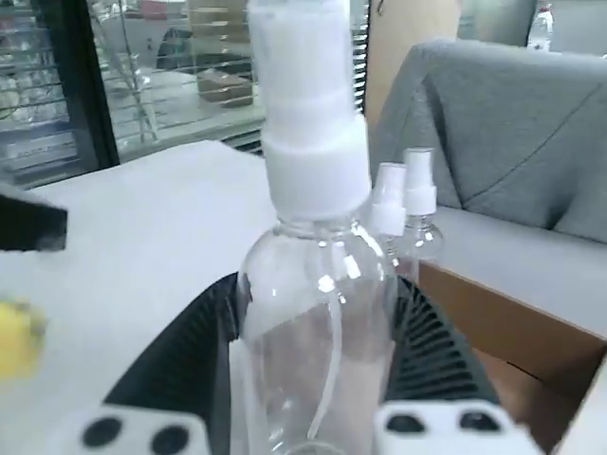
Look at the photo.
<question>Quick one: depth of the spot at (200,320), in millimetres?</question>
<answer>109 millimetres</answer>
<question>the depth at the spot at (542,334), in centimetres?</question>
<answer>27.9 centimetres</answer>
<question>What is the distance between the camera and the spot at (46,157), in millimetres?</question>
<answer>674 millimetres</answer>
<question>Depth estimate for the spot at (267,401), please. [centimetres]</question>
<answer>12.6 centimetres</answer>
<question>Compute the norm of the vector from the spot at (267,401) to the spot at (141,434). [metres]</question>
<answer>0.061 metres</answer>
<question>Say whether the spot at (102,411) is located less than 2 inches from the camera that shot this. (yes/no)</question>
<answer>no</answer>
